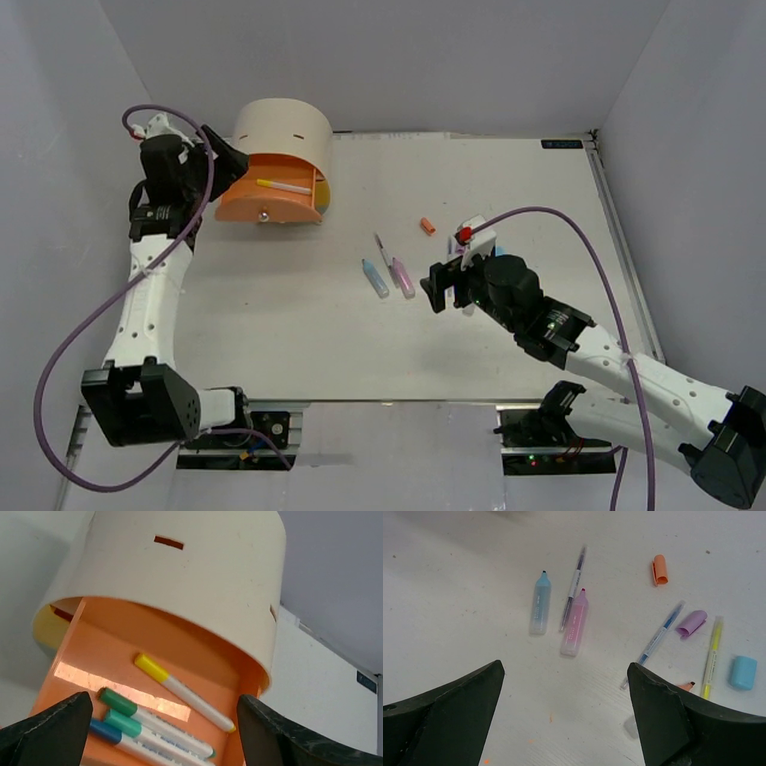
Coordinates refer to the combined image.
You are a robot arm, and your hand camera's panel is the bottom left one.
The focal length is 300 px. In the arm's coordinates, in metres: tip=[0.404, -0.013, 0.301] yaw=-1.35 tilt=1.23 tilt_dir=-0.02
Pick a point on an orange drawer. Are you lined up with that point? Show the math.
Orange drawer: pixel (88, 659)
Going straight down, the gripper lands at: (45, 728)
Error right in the image ≈ -0.010 m (as if seen from straight overhead; perspective puts the point's pixel right of the landing spot)
Error up in the image ≈ 0.044 m
Image right, in the arm's axes = (cos(yaw), sin(yaw)) = (cos(-1.35), sin(-1.35)) = (0.219, -0.976)
Image up, in the arm's axes = (-sin(yaw), cos(yaw)) = (0.976, 0.219)
Move = error right × image right + error up × image up = -0.010 × (0.219, -0.976) + 0.044 × (0.976, 0.219) = (0.041, 0.019) m
New position = tip + move = (0.404, -0.013) + (0.041, 0.019) = (0.445, 0.006) m
Distance to move = √(0.041² + 0.019²) = 0.045 m
Lined up (within 0.02 m)? 0.045 ≥ 0.02, so no
